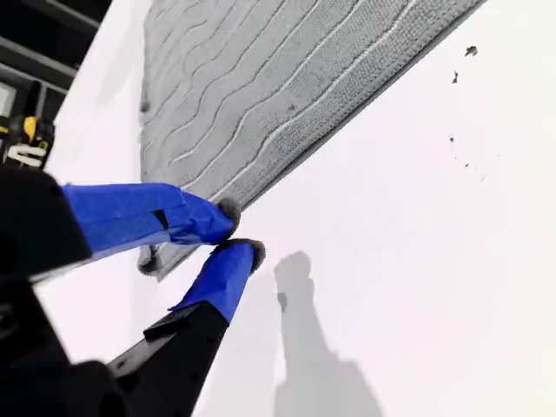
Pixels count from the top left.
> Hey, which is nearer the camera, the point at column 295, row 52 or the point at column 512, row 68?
The point at column 512, row 68
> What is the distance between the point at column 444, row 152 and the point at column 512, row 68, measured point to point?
Approx. 0.028 metres
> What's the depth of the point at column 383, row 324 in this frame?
Approx. 0.120 metres
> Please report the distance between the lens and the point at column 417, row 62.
Approx. 0.134 metres
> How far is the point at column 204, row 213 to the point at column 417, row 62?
Approx. 0.088 metres
